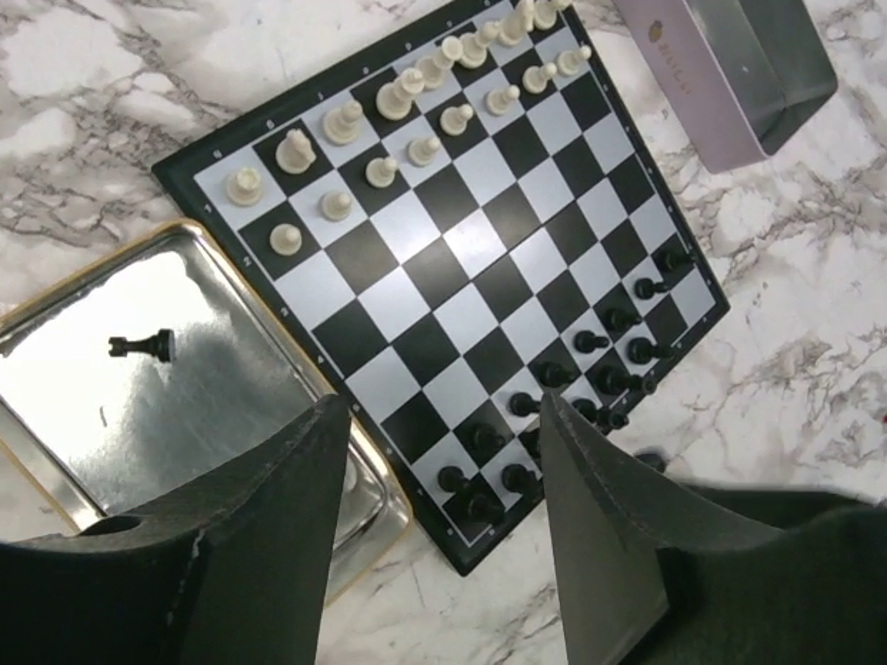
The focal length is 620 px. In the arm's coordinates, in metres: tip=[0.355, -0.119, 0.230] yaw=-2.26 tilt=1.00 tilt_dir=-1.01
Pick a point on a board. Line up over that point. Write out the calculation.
Board: pixel (434, 293)
Going straight down, the gripper lands at: (286, 384)
Offset right in the picture ≈ 0.080 m
Offset up in the picture ≈ 0.052 m
Picture right, in the arm's axes = (cos(yaw), sin(yaw)) = (cos(-2.26), sin(-2.26)) = (-0.636, -0.772)
Picture up, in the arm's axes = (-sin(yaw), cos(yaw)) = (0.772, -0.636)
Move = offset right × picture right + offset up × picture up = 0.080 × (-0.636, -0.772) + 0.052 × (0.772, -0.636) = (-0.011, -0.095) m
New position = tip + move = (0.355, -0.119) + (-0.011, -0.095) = (0.344, -0.214) m
Distance to move = √((-0.011)² + (-0.095)²) = 0.096 m
Lined up before moving (within 0.02 m)? 0.096 ≥ 0.02, so no
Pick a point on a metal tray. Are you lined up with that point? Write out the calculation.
Metal tray: pixel (112, 428)
Going straight down, the gripper lands at: (286, 384)
Offset right in the picture ≈ -0.082 m
Offset up in the picture ≈ -0.021 m
Picture right, in the arm's axes = (cos(yaw), sin(yaw)) = (cos(-2.26), sin(-2.26)) = (-0.636, -0.772)
Picture up, in the arm's axes = (-sin(yaw), cos(yaw)) = (0.772, -0.636)
Move = offset right × picture right + offset up × picture up = -0.082 × (-0.636, -0.772) + (-0.021) × (0.772, -0.636) = (0.036, 0.077) m
New position = tip + move = (0.355, -0.119) + (0.036, 0.077) = (0.391, -0.042) m
Distance to move = √(0.036² + 0.077²) = 0.085 m
Lined up (within 0.02 m)? 0.085 ≥ 0.02, so no
